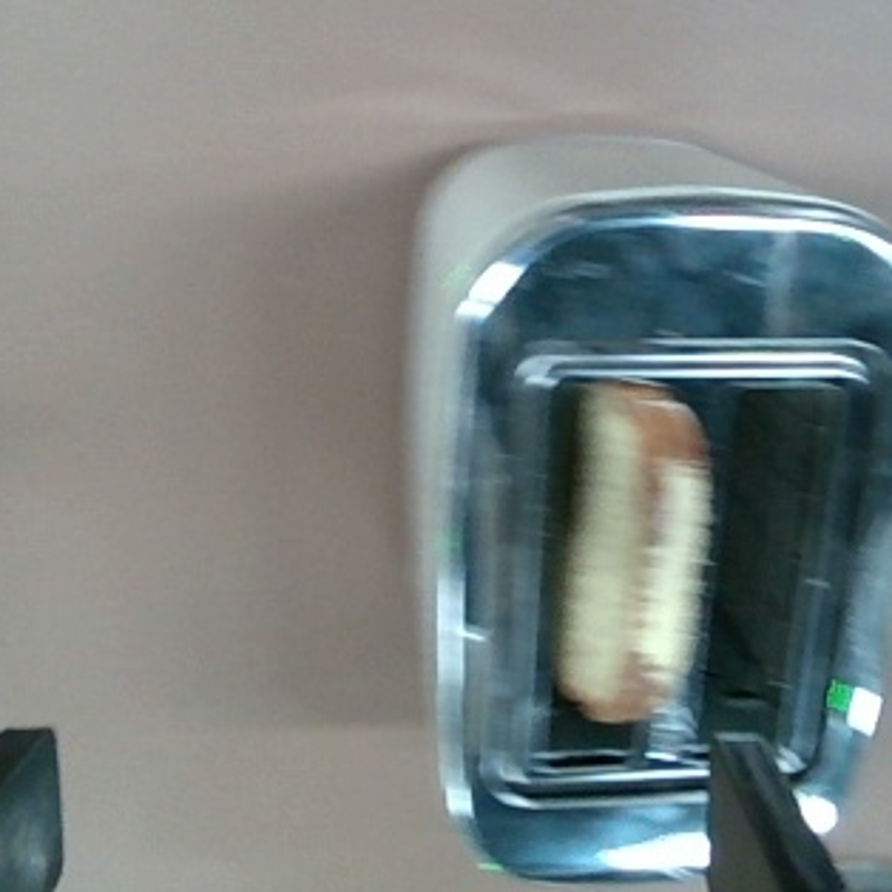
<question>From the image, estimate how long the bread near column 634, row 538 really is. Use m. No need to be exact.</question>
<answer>0.11</answer>
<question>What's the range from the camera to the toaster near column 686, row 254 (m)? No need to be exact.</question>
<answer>0.32</answer>
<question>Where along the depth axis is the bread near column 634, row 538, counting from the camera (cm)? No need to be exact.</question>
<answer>33</answer>
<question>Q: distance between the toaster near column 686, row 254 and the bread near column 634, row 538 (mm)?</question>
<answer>86</answer>
